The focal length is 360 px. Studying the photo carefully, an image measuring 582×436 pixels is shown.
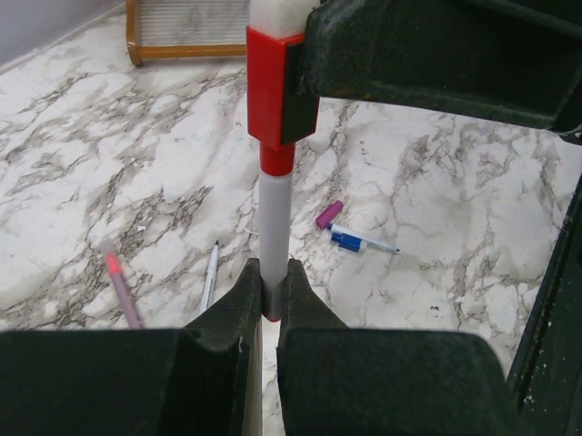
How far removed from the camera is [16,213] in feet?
1.237

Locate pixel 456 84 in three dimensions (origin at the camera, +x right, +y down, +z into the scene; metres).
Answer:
(0.041, -0.035, 0.089)

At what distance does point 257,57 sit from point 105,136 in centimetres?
43.6

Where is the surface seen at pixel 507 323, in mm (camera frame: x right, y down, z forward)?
(233, 110, 384)

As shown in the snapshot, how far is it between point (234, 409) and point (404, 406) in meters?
0.042

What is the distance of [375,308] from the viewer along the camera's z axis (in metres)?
0.375

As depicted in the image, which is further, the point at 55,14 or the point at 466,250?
the point at 55,14

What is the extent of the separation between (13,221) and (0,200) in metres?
0.032

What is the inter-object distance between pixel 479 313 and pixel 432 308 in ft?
0.178

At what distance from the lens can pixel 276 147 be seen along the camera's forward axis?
7.9cm

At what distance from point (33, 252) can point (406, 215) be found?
0.411 meters

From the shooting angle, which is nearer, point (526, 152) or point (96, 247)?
point (96, 247)

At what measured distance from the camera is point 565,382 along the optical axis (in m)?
0.362

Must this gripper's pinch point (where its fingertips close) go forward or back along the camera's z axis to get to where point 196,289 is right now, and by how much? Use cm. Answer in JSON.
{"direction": "forward", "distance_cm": 21.3}

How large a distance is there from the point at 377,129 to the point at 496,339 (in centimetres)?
29.8

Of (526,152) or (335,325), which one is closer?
(335,325)

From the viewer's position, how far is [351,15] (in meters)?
0.064

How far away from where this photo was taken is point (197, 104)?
0.479 meters

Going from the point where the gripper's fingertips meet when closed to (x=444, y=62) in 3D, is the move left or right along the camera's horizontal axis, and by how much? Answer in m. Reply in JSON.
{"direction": "right", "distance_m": 0.042}

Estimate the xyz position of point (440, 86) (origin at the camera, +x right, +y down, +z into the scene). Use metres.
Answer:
(0.036, -0.033, 0.086)

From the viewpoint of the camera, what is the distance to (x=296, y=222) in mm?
411

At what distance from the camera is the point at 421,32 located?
75 mm

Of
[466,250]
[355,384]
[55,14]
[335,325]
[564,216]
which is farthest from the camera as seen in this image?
[55,14]

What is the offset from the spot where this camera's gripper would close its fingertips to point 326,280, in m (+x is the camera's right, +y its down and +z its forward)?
(0.041, 0.043, 0.234)

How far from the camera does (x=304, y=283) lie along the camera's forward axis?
11.4cm

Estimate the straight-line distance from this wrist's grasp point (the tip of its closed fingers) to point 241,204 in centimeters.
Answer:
27.3

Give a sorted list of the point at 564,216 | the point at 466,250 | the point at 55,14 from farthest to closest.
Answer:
1. the point at 55,14
2. the point at 564,216
3. the point at 466,250
